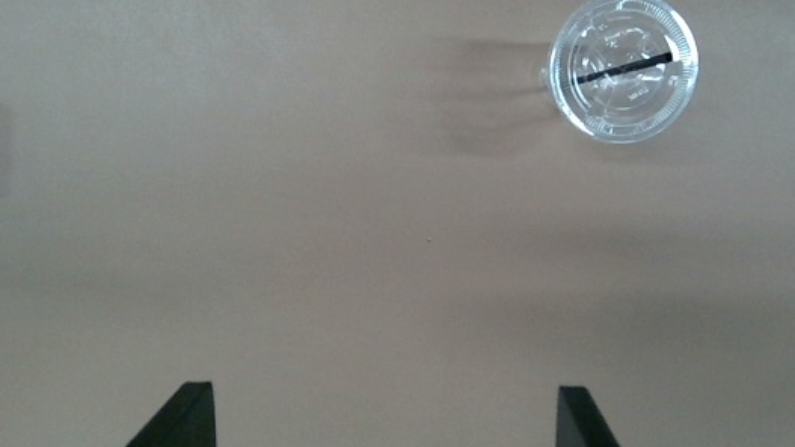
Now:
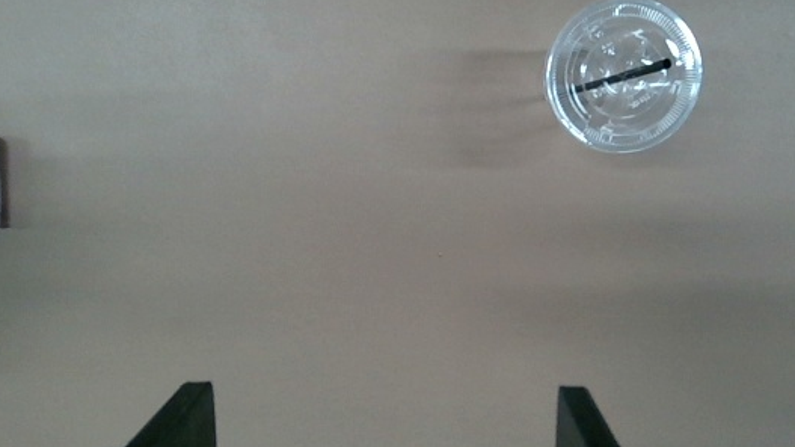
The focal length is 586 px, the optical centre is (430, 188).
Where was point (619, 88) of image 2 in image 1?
[618, 80]
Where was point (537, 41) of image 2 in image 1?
[536, 33]
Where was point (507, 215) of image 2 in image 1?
[498, 203]
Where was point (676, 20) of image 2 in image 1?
[676, 18]
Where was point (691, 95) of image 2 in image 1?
[687, 91]
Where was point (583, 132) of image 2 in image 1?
[582, 121]
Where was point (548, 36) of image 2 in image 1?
[546, 29]
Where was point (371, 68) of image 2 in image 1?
[370, 52]
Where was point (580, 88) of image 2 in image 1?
[581, 79]
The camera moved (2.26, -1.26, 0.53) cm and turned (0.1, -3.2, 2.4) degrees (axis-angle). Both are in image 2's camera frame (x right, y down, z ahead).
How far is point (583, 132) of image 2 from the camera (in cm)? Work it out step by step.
Same point in image 1: (582, 121)
Lens distortion: small
Without the rotation = (582, 121) rotated by (-0.1, 3.2, -2.4) degrees = (614, 114)
Shift in x = 614 - 583 = 31 px
Pixels from centre = 614 - 430 = 184 px
Depth = (focal length * move right - pixels from centre * move ahead) / shift = (586 * 2.26 - 184 * 0.53) / 31 = (1324.36 - 97.52) / 31 = 1226.84 / 31 = 39.6 cm
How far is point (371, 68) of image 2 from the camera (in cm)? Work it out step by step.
Same point in image 1: (370, 52)
Lens distortion: small
Without the rotation = (370, 52) rotated by (-0.1, 3.2, -2.4) degrees = (397, 56)
Shift in x = 397 - 371 = 26 px
Pixels from centre = 397 - 430 = -33 px
Depth = (focal length * move right - pixels from centre * move ahead) / shift = (586 * 2.26 - (-33) * 0.53) / 26 = (1324.36 - (-17.49)) / 26 = 1341.85 / 26 = 51.6 cm
